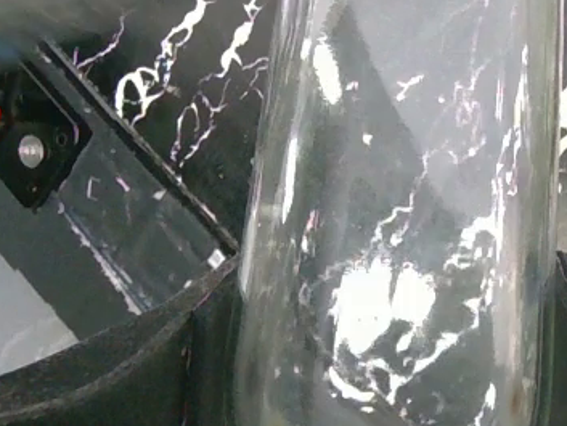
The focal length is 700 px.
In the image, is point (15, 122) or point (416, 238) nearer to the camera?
point (416, 238)

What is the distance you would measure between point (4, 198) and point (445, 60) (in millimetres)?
441

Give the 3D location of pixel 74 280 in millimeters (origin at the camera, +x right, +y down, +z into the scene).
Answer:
(-126, 41, 477)

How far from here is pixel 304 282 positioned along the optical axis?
11.4 cm

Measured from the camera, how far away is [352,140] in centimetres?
11.4

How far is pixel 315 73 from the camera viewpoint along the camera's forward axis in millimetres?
119

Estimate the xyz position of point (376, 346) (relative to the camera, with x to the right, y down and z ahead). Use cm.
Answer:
(1.5, 2.1, 10.8)

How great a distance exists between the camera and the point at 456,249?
0.355 ft

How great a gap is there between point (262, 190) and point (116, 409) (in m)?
0.054

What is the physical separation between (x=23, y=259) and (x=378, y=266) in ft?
1.408

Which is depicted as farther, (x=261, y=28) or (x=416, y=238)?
(x=261, y=28)

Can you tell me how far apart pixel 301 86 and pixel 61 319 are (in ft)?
1.313

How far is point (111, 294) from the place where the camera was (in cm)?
46.0

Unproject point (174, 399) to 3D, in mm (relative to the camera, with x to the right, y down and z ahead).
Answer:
(-13, 23, 94)

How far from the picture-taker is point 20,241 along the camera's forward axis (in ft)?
1.643

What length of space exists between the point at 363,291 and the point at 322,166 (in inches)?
0.85

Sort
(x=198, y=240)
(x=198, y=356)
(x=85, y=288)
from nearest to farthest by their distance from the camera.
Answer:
1. (x=198, y=356)
2. (x=198, y=240)
3. (x=85, y=288)

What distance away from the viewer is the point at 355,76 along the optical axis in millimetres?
116

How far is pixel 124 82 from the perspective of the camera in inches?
17.37

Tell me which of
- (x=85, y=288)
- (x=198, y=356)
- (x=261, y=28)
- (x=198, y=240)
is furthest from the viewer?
(x=85, y=288)

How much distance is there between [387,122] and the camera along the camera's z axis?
113mm

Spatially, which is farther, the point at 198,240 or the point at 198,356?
the point at 198,240
